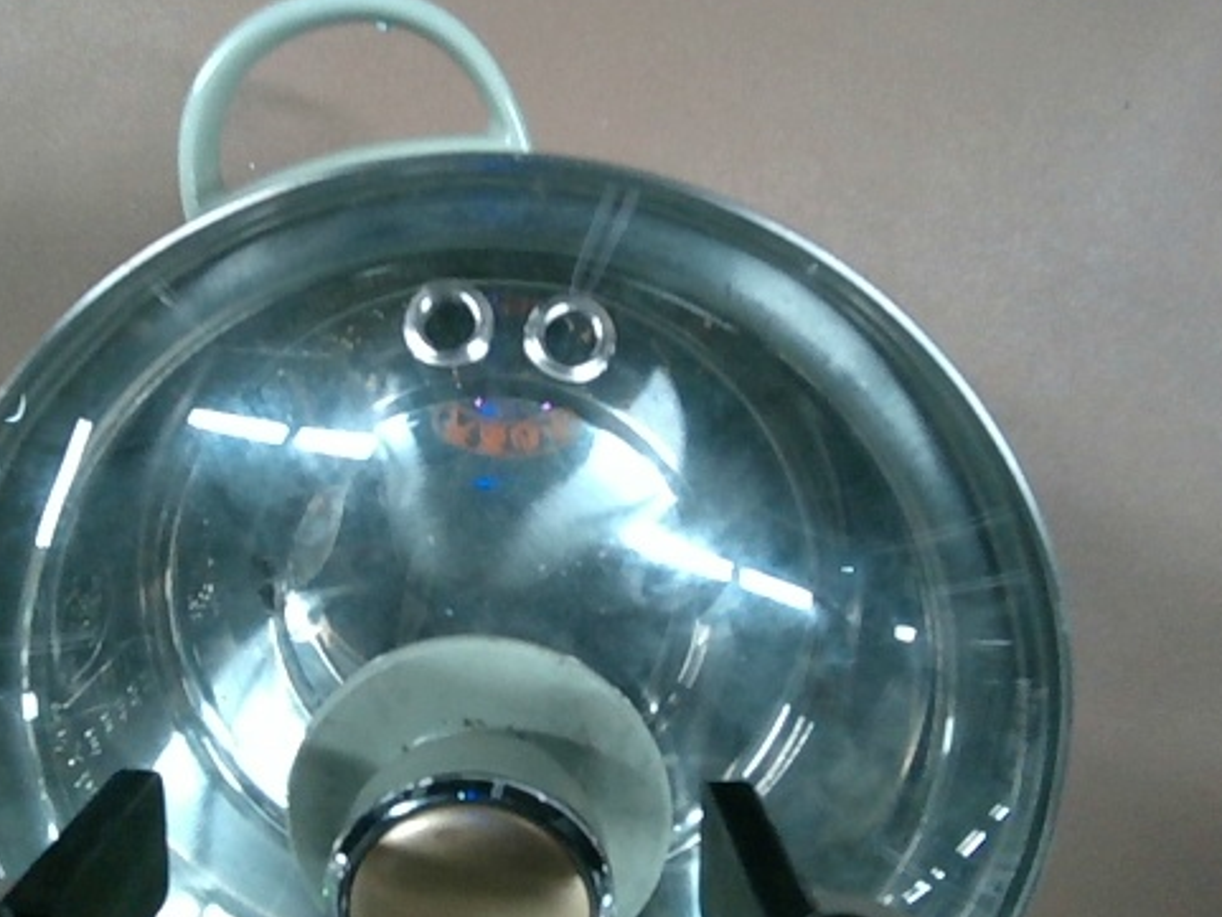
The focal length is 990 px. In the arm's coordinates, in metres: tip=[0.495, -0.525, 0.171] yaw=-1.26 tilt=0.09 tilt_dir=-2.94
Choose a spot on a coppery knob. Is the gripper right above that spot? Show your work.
Coppery knob: pixel (468, 913)
Where the gripper would land: (433, 837)
Offset right in the picture ~ 0.006 m
Offset up in the picture ~ -0.002 m
Picture right, in the arm's axes = (cos(yaw), sin(yaw)) = (cos(-1.26), sin(-1.26)) = (0.306, -0.952)
Picture up, in the arm's axes = (-sin(yaw), cos(yaw)) = (0.952, 0.306)
Move = offset right * picture right + offset up * picture up = 0.006 * (0.306, -0.952) + (-0.002) * (0.952, 0.306) = (0.000, -0.006) m
New position = tip + move = (0.495, -0.525) + (0.000, -0.006) = (0.495, -0.531) m
Length of the move = sqrt(0.000**2 + (-0.006)**2) = 0.006 m
Lined up (within 0.02 m)? 0.006 < 0.02, so yes
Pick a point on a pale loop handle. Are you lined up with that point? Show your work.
Pale loop handle: pixel (349, 62)
Where the gripper would land: (433, 837)
Offset right in the picture ~ -0.034 m
Offset up in the picture ~ 0.160 m
Picture right, in the arm's axes = (cos(yaw), sin(yaw)) = (cos(-1.26), sin(-1.26)) = (0.306, -0.952)
Picture up, in the arm's axes = (-sin(yaw), cos(yaw)) = (0.952, 0.306)
Move = offset right * picture right + offset up * picture up = -0.034 * (0.306, -0.952) + 0.160 * (0.952, 0.306) = (0.142, 0.081) m
New position = tip + move = (0.495, -0.525) + (0.142, 0.081) = (0.637, -0.444) m
Length of the move = sqrt(0.142**2 + 0.081**2) = 0.163 m
Lined up (within 0.02 m)? 0.163 >= 0.02, so no
